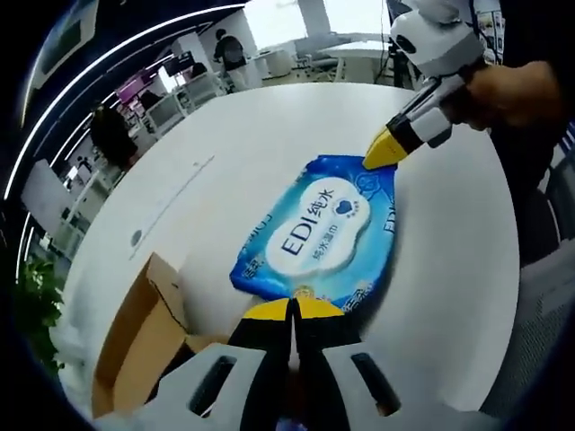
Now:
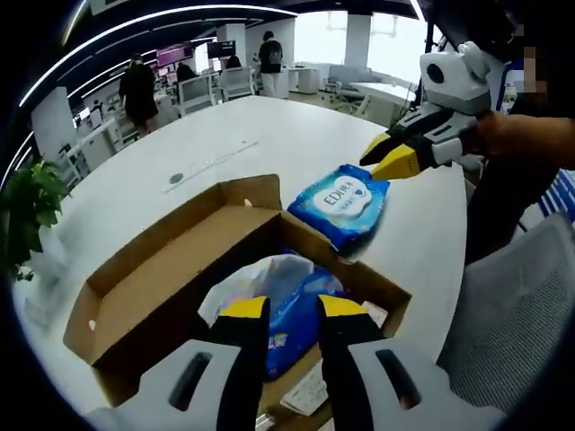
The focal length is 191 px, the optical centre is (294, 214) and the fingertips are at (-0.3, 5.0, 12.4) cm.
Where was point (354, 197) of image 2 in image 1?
[337, 221]
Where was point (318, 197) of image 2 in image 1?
[273, 243]
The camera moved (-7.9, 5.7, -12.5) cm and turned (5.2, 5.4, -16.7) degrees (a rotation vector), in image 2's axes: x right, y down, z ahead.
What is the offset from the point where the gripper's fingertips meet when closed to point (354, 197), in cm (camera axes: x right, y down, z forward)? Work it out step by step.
Match in image 1: (337, 221)
Lens distortion: small
With the camera's turn undone = (337, 221) rotated by (-5.2, -5.4, 16.7) degrees = (313, 247)
Parallax in y = 247 - 197 = 50 px
Pixels from centre = 247 - 214 = 33 px
Depth = (focal length × move down - pixels from centre × move ahead) / parallax = (191 × 5.7 - 33 × (-12.5)) / 50 = (1088.7 - (-412.5)) / 50 = 1501.2 / 50 = 30.0 cm
Right of the camera ≈ 9.8 cm
Down from the camera ≈ -2.8 cm
Offset = (right, down, depth) - fingertips = (9.8, -2.8, 30.0) - (-0.3, 5.0, 12.4) = (10.1, -7.8, 17.6) cm
Between the fingers? no
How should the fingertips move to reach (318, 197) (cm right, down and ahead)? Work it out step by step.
Match in image 1: (273, 243)
Lens distortion: small
With the camera's turn undone = (273, 243) rotated by (-5.2, -5.4, 16.7) degrees = (244, 251)
Parallax in x = 244 - 318 = -74 px
Pixels from centre = 244 - 294 = -50 px
Depth = (focal length × move right - pixels from centre × move ahead) / parallax = (191 × (-7.9) - (-50) × (-12.5)) / (-74) = (-1508.9 - 625) / (-74) = -2133.9 / (-74) = 28.8 cm
Right of the camera = (x - centre x) × depth / focal length = (318 - 294) × 28.8 / 191 = 3.6 cm
Down from the camera = (y - centre y) × depth / focal length = (197 - 214) × 28.8 / 191 = -2.6 cm
Offset = (right, down, depth) - fingertips = (3.6, -2.6, 28.8) - (-0.3, 5.0, 12.4) = (3.9, -7.6, 16.4) cm
Between the fingers? no
